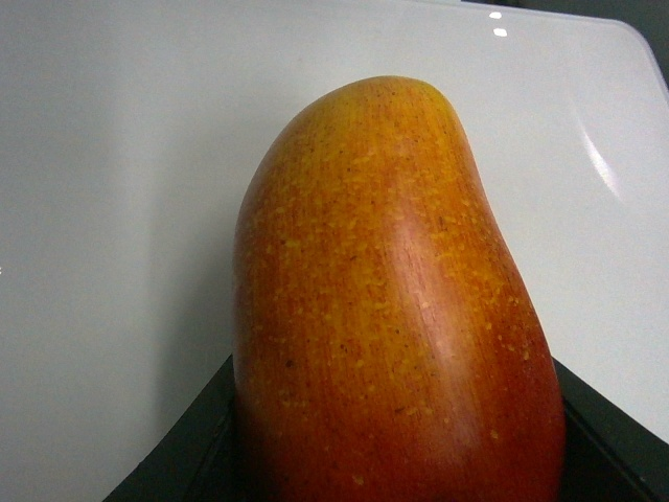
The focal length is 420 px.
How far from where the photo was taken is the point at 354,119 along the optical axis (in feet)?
0.236

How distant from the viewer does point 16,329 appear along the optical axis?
10.3cm

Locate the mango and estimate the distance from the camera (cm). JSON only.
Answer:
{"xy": [387, 315], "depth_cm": 5.9}

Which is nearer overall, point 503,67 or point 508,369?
point 508,369

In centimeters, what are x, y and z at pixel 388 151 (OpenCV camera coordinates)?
(0.7, -1.8, 6.9)

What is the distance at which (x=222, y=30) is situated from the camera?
0.146 metres

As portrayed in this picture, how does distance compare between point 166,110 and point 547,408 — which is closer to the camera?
point 547,408

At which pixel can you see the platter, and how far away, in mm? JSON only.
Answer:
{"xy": [106, 157], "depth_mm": 122}

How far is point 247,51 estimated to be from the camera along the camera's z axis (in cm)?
14.5

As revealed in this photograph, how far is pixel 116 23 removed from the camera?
0.448ft

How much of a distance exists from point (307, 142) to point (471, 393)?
0.048 meters

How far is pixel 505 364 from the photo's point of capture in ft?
0.207

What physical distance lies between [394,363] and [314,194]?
0.094ft

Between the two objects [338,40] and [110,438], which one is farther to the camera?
[338,40]

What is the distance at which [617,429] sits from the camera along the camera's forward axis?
0.068 metres

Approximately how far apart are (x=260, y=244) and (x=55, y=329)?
7.3 cm

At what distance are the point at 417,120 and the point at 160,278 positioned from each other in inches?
3.17

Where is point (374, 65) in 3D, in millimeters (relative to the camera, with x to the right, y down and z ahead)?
(11, -73, 157)

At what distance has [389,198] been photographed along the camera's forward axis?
6.5cm
